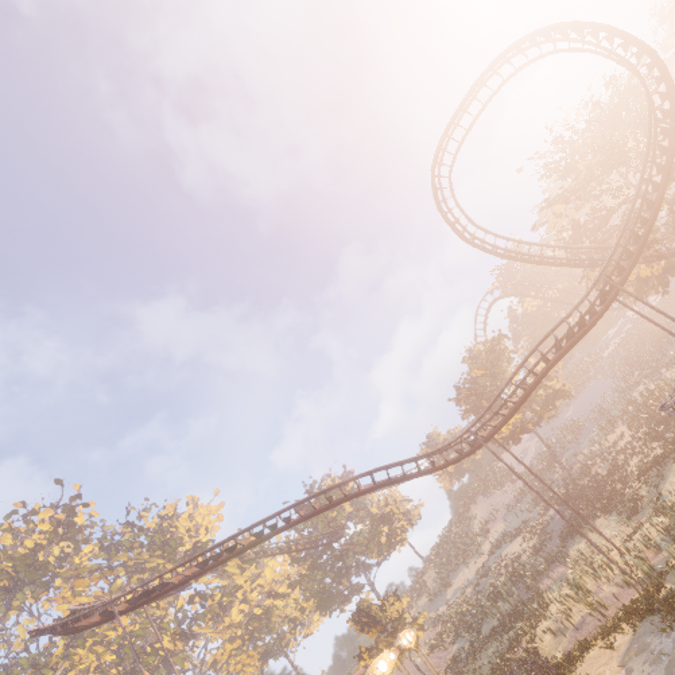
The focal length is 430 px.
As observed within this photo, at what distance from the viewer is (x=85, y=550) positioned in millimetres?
53026

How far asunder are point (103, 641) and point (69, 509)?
15.3 meters

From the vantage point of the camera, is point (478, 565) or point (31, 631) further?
point (478, 565)

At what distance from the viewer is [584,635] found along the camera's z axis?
16940 mm

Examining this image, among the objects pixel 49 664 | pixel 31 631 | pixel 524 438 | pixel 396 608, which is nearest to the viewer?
pixel 31 631

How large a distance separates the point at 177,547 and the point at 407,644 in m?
40.4

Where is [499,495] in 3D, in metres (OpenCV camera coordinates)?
(22.82, 22.13, 57.18)

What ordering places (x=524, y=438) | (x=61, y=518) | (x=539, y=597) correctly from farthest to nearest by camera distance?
(x=524, y=438)
(x=61, y=518)
(x=539, y=597)

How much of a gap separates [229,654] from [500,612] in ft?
115

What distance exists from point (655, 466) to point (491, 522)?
3012 centimetres

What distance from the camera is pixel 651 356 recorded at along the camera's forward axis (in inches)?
1783

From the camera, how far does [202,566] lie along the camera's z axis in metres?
24.6

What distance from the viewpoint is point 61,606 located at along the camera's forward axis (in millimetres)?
42879

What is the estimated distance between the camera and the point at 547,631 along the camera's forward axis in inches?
733

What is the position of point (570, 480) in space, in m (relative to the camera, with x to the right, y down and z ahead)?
(21.72, 13.29, 37.39)

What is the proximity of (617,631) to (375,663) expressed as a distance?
8832mm

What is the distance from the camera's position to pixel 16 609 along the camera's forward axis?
160 ft

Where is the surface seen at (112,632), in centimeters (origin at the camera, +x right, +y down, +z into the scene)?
(-2287, 3056, 4500)

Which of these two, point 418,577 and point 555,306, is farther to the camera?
point 555,306

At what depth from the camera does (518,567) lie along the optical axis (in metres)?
30.8

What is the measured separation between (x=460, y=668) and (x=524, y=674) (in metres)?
8.52

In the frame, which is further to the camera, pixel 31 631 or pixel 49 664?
pixel 49 664

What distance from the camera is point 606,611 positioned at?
54.7ft
